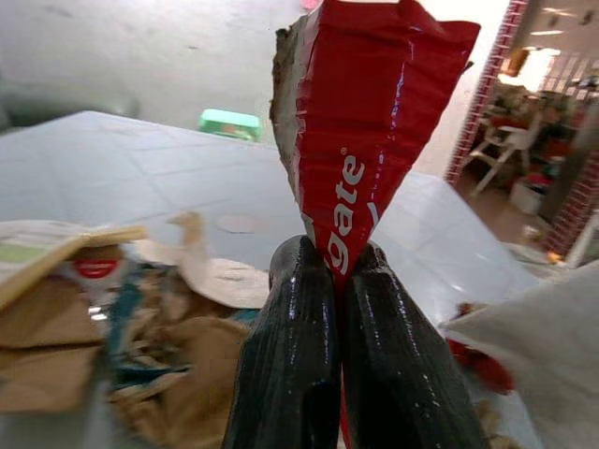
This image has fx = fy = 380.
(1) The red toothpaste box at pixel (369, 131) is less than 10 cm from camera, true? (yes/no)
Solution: Yes
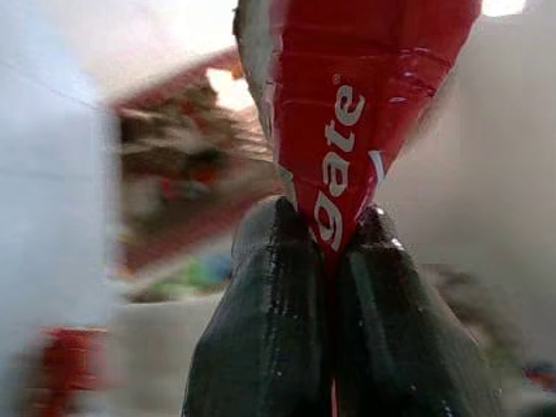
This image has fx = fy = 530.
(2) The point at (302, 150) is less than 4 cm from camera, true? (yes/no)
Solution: No
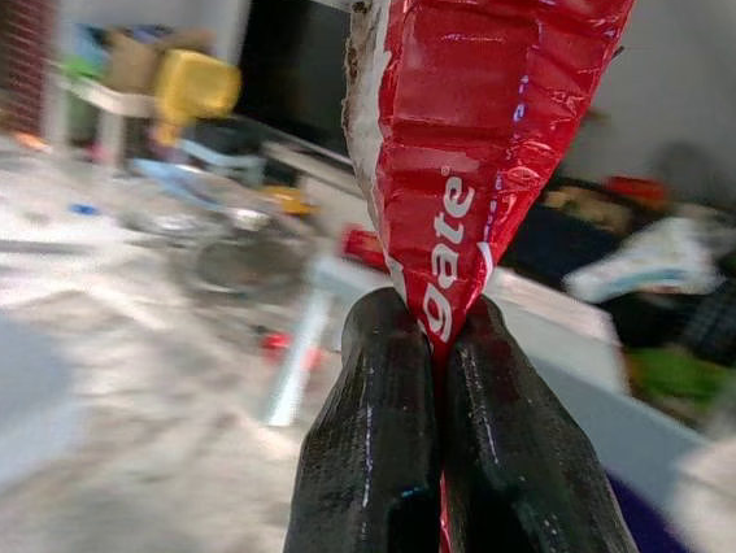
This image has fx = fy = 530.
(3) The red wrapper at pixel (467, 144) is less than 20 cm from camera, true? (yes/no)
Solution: Yes
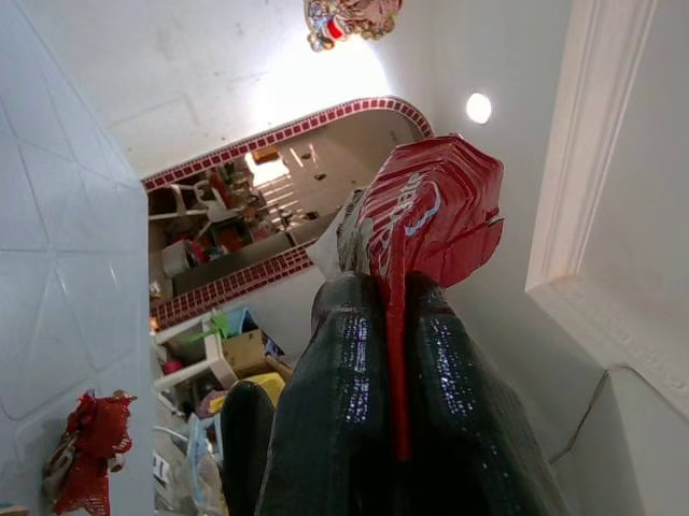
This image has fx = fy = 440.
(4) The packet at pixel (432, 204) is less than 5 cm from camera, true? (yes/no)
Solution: No
